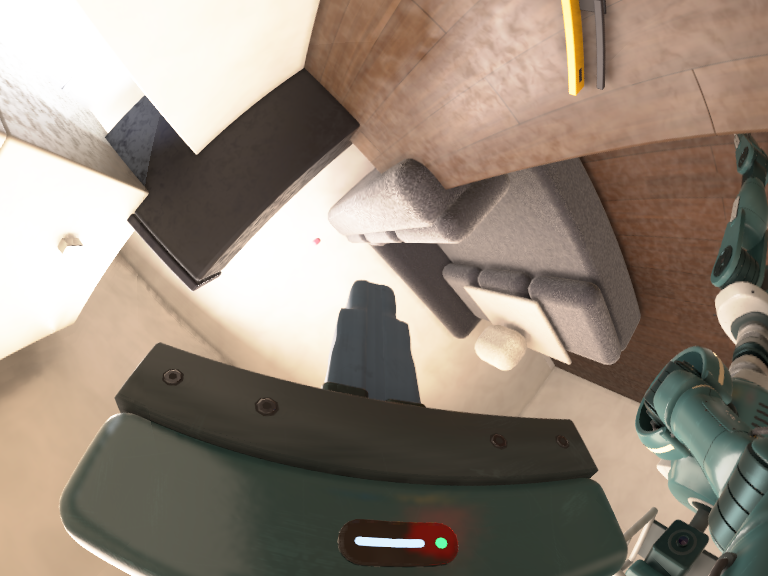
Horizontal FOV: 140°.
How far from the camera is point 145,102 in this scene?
0.877 metres

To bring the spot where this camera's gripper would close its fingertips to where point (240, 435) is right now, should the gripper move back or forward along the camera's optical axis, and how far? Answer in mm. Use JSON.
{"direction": "back", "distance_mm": 106}

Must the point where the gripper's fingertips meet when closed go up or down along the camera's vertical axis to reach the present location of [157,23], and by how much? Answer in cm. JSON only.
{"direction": "up", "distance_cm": 50.1}

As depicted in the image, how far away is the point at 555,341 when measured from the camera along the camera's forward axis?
2.065 metres

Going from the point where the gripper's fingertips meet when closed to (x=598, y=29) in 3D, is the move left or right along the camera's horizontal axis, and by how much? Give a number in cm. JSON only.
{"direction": "right", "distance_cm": 34.3}

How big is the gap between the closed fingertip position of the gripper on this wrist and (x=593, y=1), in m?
0.578

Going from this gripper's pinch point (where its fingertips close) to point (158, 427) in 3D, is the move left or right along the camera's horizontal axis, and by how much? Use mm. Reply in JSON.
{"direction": "left", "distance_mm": 33}

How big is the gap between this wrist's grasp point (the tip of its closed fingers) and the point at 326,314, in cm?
295.6

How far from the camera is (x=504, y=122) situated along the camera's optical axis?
2.197 ft

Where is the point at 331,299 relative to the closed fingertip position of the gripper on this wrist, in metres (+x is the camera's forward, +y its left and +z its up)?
(2.888, 0.506, -0.107)

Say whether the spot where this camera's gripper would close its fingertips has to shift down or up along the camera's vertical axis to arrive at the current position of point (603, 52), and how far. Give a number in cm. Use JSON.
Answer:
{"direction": "up", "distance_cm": 38.7}

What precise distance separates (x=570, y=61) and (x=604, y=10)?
120mm

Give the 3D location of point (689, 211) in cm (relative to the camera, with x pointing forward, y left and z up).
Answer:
(104.9, -159.5, 40.0)

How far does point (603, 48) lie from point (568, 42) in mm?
61

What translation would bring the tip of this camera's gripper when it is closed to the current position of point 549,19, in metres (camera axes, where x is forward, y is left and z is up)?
(0.204, -0.301, 0.483)

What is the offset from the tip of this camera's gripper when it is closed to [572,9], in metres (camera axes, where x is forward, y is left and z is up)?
(0.132, -0.299, 0.437)

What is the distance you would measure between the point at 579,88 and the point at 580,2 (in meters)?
0.168

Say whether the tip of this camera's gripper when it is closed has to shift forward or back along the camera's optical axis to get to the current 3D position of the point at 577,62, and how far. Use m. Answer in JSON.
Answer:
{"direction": "forward", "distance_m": 0.213}

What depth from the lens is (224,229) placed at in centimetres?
108.8

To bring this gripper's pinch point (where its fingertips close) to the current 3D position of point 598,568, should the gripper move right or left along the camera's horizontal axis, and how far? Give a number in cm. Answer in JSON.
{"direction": "right", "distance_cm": 4.9}
